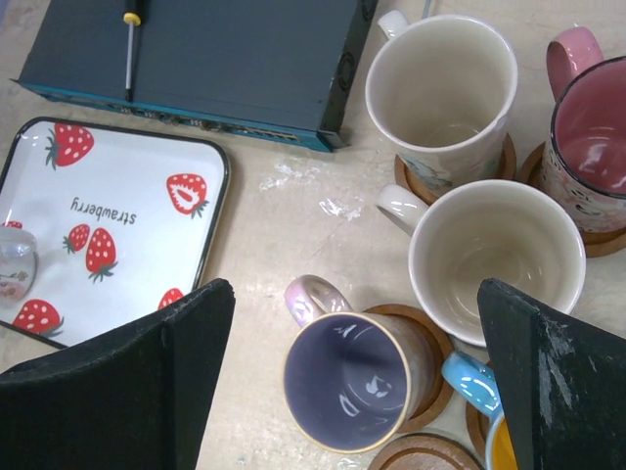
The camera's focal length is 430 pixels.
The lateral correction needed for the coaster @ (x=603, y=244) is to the right.
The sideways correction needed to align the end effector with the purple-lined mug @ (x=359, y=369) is 0.1 cm right.
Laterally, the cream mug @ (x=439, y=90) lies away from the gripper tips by 6.2 cm right.
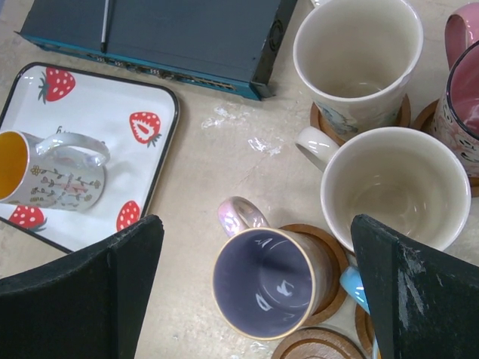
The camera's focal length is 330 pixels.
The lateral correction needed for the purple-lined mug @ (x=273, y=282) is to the right.
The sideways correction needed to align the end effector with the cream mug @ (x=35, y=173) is 26.0 cm left.
